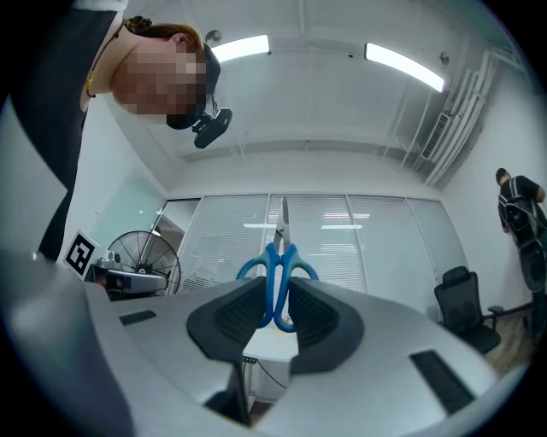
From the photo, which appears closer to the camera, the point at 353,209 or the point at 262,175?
the point at 353,209

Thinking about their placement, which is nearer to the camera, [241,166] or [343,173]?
[343,173]

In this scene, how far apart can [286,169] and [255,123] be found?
98.1cm

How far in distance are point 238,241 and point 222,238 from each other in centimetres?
22.0

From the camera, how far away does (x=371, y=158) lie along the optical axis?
6.869ft

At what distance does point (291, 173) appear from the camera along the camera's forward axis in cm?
201.5

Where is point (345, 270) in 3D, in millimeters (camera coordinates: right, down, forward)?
(692, 557, 1178)

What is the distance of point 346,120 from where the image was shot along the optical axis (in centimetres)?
168.1

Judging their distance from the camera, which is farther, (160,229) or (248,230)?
(160,229)

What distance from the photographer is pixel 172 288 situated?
1.210m

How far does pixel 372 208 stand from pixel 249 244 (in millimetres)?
1663

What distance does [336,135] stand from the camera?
1.875 metres

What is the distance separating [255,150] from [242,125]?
0.596m

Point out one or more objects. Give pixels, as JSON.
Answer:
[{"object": "blue handles", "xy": [278, 287]}]

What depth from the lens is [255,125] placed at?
1949 mm

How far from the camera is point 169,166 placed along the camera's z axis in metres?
2.235

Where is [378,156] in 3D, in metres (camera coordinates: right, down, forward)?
(2.055, -1.238, 2.118)

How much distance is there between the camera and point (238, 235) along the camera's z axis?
4.984 feet
